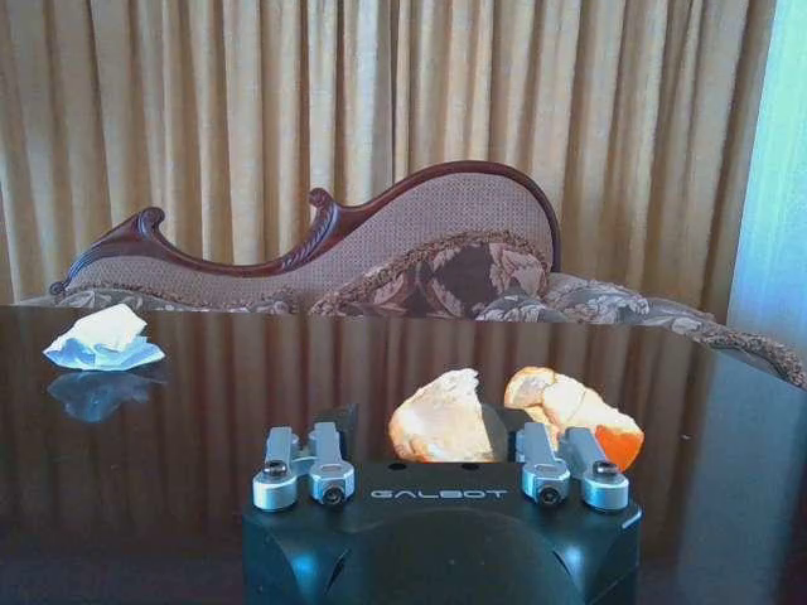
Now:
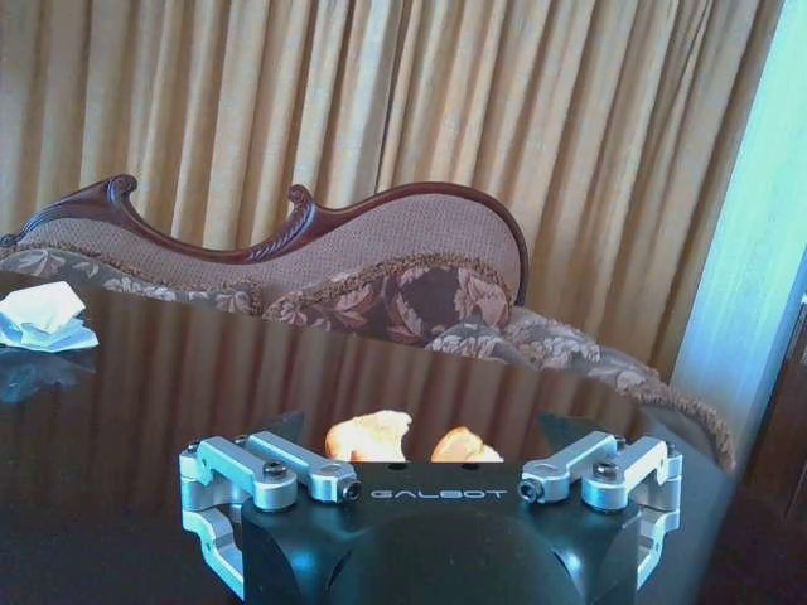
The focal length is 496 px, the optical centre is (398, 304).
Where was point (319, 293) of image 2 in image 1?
[355, 290]
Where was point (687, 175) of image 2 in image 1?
[712, 110]
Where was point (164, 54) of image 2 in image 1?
[169, 86]
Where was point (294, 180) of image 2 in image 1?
[312, 185]
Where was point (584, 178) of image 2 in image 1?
[602, 132]
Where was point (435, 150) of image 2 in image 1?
[446, 131]
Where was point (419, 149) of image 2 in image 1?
[429, 133]
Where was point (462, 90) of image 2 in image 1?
[463, 65]
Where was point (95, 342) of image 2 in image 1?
[161, 355]
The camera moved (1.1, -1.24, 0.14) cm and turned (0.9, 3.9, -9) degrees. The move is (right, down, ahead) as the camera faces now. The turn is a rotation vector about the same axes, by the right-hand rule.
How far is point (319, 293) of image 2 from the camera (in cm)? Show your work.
In image 1: (355, 290)
Lens distortion: small
Without the rotation = (355, 290) rotated by (-0.9, -3.9, 9) degrees = (323, 288)
Shift in y = 288 - 293 = -5 px, too small to triangulate
Depth by eye: about 140.1 cm
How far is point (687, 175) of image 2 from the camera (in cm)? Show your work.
In image 1: (712, 110)
Lens distortion: small
Without the rotation = (712, 110) rotated by (-0.9, -3.9, 9) degrees = (689, 173)
Shift in x = 689 - 687 = 2 px, too small to triangulate
Depth by eye: about 219.9 cm
